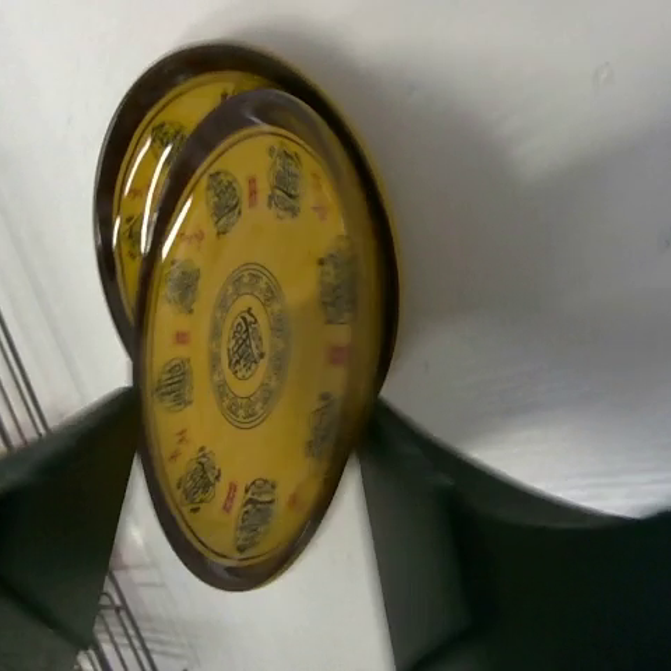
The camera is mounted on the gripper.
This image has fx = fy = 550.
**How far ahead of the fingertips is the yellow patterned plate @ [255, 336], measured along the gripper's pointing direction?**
around 1.3 centimetres

